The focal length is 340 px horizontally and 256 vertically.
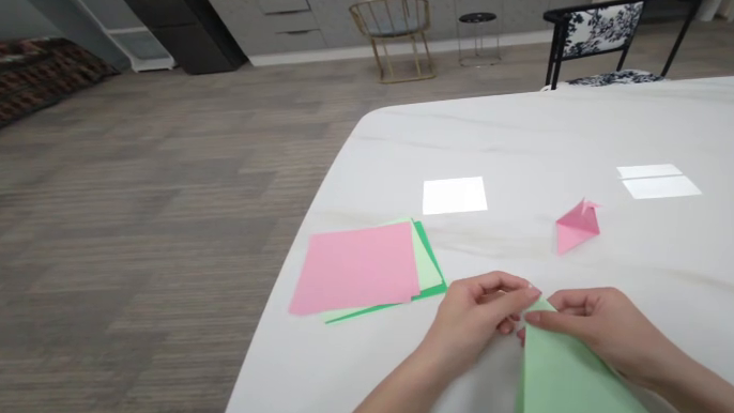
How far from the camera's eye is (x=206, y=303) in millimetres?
1391

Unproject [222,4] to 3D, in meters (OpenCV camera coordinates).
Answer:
(-1.240, -2.414, 3.305)

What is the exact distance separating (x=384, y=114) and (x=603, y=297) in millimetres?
650

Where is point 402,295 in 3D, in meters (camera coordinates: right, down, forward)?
(0.046, 0.140, 0.415)

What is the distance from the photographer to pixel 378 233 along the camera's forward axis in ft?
1.663

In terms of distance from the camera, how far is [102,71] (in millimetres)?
4162

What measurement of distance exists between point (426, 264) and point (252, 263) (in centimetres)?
114.8

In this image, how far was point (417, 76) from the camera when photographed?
2678mm

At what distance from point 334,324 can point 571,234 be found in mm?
322

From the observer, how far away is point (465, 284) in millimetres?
318

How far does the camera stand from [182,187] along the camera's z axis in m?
2.138

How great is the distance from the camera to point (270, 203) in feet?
5.710

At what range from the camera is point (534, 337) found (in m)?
0.279

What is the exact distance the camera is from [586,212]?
15.02 inches

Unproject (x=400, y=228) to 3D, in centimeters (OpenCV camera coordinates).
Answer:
(5.2, 4.2, 50.2)
